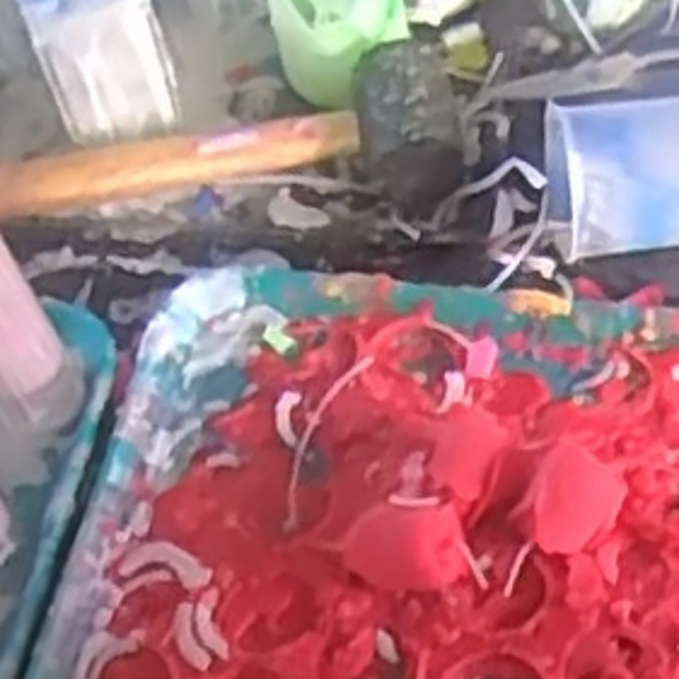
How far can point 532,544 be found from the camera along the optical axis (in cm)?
58.8

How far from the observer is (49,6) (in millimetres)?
685

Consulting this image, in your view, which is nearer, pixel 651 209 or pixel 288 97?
pixel 651 209

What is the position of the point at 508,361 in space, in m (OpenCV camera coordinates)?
(0.078, 0.010, 0.664)

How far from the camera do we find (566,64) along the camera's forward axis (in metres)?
0.76

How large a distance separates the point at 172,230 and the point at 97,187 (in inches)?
1.63

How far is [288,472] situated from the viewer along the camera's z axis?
0.64 meters

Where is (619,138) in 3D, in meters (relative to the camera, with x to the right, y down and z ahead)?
(0.127, -0.091, 0.650)

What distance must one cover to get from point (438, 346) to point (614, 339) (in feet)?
0.27

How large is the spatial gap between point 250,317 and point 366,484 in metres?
0.11

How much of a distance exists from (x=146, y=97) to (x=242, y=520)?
0.751 feet

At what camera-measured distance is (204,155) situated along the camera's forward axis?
2.352ft

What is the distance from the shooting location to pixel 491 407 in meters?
0.65

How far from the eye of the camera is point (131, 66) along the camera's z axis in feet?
2.36

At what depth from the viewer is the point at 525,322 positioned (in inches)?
26.03

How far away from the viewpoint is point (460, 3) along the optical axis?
0.79m

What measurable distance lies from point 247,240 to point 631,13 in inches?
9.48

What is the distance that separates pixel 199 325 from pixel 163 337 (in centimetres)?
2.1

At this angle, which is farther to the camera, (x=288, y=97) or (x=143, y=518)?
(x=288, y=97)

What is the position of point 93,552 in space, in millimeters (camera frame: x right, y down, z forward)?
(-102, 89, 618)
